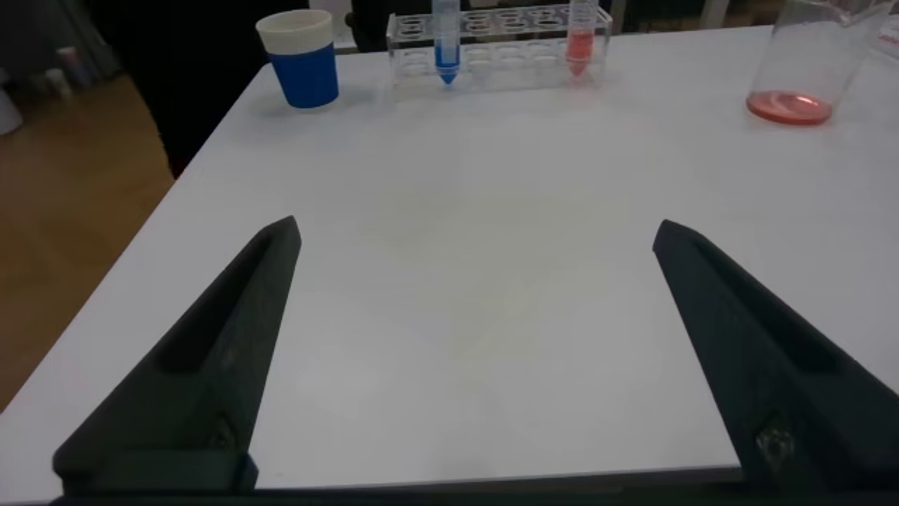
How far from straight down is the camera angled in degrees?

47

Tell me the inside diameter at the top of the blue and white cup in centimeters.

6.3

